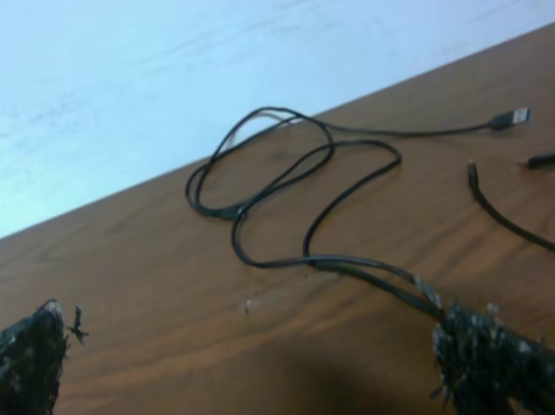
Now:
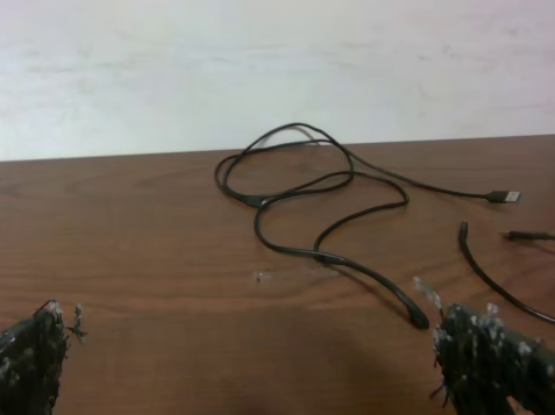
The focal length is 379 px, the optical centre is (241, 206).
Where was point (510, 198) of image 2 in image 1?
[517, 118]
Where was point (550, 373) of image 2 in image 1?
on the gripper
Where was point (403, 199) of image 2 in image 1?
[394, 157]
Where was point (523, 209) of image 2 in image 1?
[538, 125]
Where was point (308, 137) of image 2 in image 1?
[277, 120]
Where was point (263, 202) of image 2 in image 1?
[239, 212]
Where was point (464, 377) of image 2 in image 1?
on the gripper
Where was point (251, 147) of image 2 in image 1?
[219, 150]
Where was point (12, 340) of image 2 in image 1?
on the gripper
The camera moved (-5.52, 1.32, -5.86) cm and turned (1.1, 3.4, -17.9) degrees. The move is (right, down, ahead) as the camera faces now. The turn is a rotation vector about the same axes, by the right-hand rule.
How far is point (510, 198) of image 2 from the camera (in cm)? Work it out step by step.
In image 1: (517, 118)
Lens distortion: small
Corrected for the turn = (517, 118) rotated by (-1.1, -3.4, 17.9) degrees = (495, 211)
Disparity in x = 495 - 510 = -15 px
Pixels from centre = 495 - 241 = 254 px
Depth = (focal length * move right - pixels from centre * move ahead) / disparity = (379 * (-5.52) - 254 * (-5.86)) / (-15) = (-2092.08 - (-1488.44)) / (-15) = -603.64 / (-15) = 40.2 cm
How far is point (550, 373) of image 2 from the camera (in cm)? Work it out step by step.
In image 1: it moves with the camera, so can't triangulate
Depth ~ 6.1 cm
